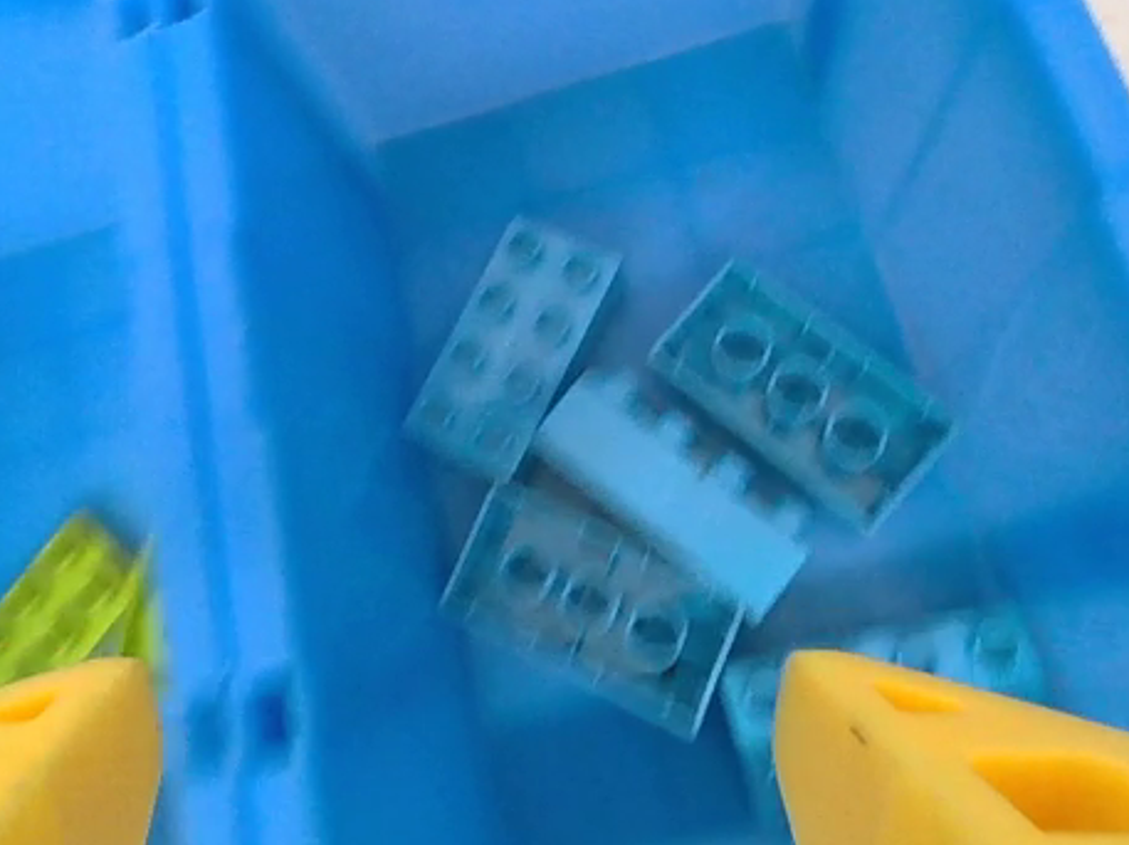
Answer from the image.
Determine the length of the light blue lego at (549, 581). Give it in mm. Answer in JSON. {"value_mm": 63}
Let me know the depth of the light blue lego at (549, 581). Give it in mm. Answer in JSON. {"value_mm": 228}
how big is the light blue brick at (774, 371) lengthwise
Give it in mm. Answer in JSON. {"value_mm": 63}
For this image, determine the depth of the light blue brick at (774, 371). Give it in mm. Answer in JSON. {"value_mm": 230}
Is the width of the light blue lego at (549, 581) above 86 millimetres? Answer in JSON. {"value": false}
Work out how far the blue tray is from the camera's viewpoint. Give it in mm. Answer in JSON. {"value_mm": 262}
Not the length, the width: how wide is the light blue brick at (774, 371), in mm? Answer in JSON. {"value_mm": 36}
